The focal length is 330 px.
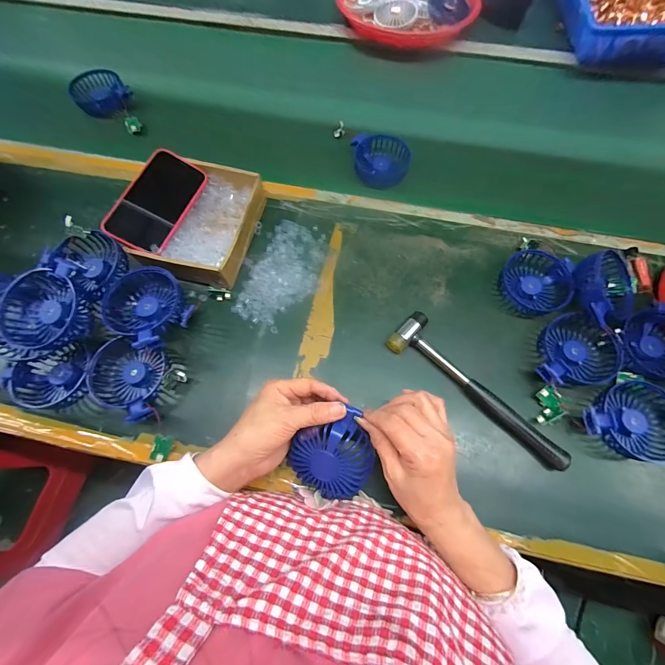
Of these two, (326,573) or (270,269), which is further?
(270,269)

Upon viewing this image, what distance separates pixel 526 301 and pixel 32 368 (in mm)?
657

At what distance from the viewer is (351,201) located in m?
0.513

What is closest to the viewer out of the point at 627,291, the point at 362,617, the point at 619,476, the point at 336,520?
the point at 362,617

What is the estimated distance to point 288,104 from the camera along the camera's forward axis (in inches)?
29.12

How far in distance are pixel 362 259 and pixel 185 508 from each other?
0.368 m

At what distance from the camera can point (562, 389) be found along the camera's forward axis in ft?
1.391

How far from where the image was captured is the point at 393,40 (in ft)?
2.233

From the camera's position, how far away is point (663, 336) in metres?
0.429

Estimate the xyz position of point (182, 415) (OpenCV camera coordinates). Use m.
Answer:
(-0.188, 0.104, 0.409)

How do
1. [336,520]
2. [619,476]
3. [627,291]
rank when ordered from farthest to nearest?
1. [627,291]
2. [619,476]
3. [336,520]

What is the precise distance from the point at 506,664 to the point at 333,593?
0.404ft

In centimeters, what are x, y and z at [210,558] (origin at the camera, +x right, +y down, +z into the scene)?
(-8.8, 16.2, 23.5)

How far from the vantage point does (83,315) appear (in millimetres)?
391

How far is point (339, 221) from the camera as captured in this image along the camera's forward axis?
1.637 feet

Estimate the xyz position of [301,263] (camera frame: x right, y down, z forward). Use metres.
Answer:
(-0.044, -0.100, 0.471)

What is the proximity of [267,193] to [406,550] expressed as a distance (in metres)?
0.491

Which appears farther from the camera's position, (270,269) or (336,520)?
(270,269)

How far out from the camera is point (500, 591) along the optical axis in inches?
10.97

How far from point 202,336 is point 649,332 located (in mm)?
592

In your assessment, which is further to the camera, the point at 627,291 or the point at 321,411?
the point at 627,291

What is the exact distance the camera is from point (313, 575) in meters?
0.234

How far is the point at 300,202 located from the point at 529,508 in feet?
1.665
